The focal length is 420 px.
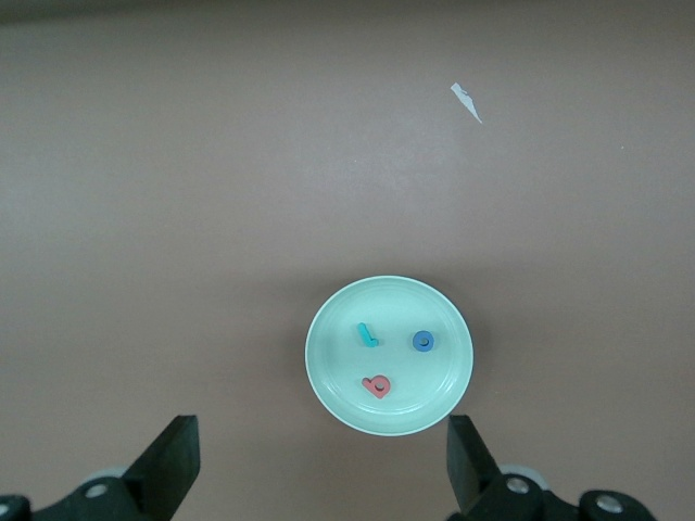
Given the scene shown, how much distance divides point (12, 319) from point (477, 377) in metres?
0.612

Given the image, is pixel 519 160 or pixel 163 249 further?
pixel 163 249

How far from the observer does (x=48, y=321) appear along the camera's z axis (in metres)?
0.553

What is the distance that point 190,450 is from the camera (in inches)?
5.65

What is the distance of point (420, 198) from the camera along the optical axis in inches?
19.47

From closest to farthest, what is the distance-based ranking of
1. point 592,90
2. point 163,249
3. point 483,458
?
point 483,458 < point 592,90 < point 163,249

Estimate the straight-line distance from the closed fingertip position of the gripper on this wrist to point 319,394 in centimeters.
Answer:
35.8

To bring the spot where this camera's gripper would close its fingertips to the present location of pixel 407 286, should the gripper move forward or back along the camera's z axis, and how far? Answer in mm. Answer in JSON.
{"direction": "forward", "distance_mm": 329}

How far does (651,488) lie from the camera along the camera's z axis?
1.693 feet

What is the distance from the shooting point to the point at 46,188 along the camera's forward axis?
53.0 centimetres

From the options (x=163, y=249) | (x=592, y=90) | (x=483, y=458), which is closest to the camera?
(x=483, y=458)

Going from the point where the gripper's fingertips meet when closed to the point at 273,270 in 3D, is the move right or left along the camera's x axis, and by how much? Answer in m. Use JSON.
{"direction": "left", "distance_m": 0.085}

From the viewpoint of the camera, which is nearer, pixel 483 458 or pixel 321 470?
pixel 483 458

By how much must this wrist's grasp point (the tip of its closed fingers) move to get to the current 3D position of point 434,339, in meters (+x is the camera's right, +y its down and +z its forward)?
(0.111, 0.027, 0.342)

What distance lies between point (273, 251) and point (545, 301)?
0.333 m

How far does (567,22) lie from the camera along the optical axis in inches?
18.00

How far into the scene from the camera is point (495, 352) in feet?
1.674

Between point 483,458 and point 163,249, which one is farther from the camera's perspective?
point 163,249

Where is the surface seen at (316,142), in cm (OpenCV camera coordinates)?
(-4.0, -14.5, 49.6)

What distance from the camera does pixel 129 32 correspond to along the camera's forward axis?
1.629 feet

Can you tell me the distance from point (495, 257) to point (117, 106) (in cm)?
49.2

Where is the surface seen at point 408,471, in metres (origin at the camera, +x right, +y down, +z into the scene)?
(0.075, 0.265, 0.538)

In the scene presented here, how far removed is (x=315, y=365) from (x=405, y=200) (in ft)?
0.740

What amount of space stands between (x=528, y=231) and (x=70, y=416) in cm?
64.3

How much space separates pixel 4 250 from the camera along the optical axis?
545mm

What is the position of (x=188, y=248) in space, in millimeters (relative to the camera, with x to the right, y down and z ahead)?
(-203, -22, 525)

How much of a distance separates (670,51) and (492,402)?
1.446ft
